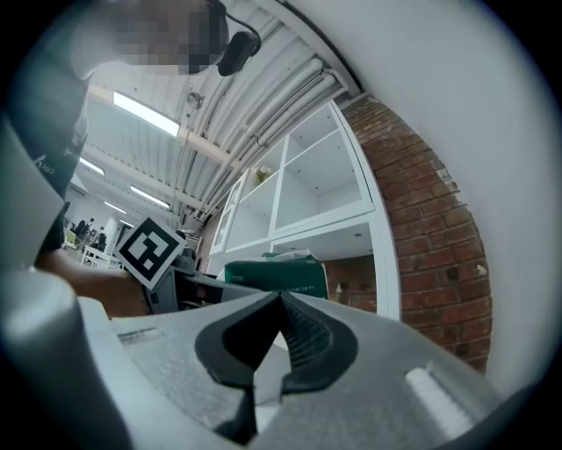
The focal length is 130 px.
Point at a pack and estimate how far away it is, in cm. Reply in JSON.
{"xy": [276, 274], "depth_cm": 16.6}
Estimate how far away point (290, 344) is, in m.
0.085
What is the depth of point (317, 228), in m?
0.289
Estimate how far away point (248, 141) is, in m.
1.390
